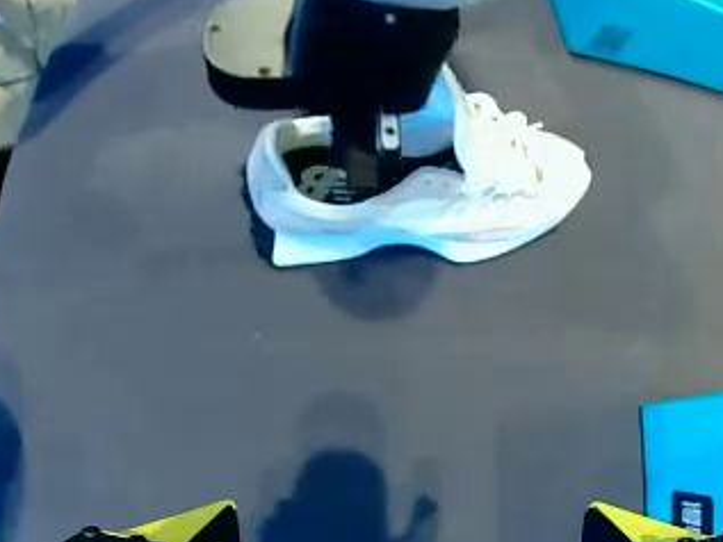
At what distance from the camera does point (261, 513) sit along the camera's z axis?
33.9 cm

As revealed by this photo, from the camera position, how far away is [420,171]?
12.07 inches

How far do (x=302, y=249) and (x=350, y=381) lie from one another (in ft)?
0.368

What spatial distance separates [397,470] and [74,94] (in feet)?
1.739

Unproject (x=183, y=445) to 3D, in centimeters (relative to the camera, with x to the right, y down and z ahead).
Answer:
(-14.8, 13.6, 35.3)

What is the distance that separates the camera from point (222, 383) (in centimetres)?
37.0

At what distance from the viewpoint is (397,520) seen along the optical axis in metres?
0.340

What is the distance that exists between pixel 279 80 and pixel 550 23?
1.521ft

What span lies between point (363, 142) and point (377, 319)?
18.3 cm

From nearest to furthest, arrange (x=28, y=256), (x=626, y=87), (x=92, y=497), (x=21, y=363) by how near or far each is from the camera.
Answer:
(x=92, y=497)
(x=21, y=363)
(x=28, y=256)
(x=626, y=87)

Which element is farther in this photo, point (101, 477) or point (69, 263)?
point (69, 263)

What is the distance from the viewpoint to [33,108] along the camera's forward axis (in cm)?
45.7

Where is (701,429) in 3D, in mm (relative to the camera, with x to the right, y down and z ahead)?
(257, 114, 284)

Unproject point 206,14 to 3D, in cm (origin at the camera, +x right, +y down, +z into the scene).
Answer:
(-19.0, -31.1, 49.8)

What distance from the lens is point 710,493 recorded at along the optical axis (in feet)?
0.853

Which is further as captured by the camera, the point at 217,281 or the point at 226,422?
the point at 217,281

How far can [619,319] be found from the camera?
39.7cm

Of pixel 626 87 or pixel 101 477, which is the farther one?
pixel 626 87

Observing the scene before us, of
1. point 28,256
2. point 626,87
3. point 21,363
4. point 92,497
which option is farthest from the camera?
point 626,87

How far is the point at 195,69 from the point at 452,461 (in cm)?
46.5

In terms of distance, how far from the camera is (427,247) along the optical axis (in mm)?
401

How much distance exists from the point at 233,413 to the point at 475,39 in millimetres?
459

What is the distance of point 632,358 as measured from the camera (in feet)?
1.265
